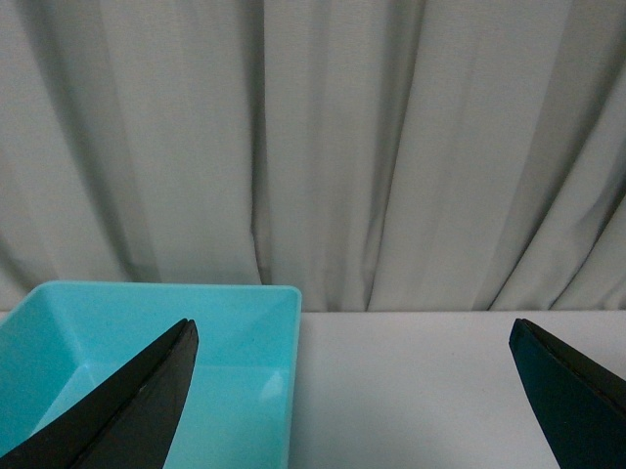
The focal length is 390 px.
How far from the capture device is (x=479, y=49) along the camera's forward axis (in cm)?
30.0

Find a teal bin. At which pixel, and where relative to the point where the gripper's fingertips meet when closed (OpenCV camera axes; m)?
(245,332), offset (-0.074, 0.069, 0.277)

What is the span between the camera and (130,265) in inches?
17.33

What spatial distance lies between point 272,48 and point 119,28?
11.4cm

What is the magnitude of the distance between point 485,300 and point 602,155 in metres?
0.20

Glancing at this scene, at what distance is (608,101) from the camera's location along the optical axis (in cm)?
32.8

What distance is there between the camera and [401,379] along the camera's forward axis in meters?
0.40

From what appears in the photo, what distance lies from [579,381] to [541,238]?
38.6 centimetres

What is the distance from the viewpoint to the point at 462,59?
30.4 cm

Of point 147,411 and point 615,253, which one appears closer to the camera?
point 147,411

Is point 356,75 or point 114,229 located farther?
point 114,229

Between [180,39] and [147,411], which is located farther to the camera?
[180,39]

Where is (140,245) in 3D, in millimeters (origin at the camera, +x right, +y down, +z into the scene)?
(-187, 6, 422)

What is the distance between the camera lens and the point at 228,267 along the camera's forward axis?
42.7 centimetres

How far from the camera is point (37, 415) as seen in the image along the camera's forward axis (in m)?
0.35

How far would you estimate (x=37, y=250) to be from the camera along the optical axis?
0.42 m

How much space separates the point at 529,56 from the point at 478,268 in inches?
8.76

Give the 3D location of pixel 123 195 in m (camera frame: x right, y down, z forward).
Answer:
(-0.188, -0.044, 0.386)
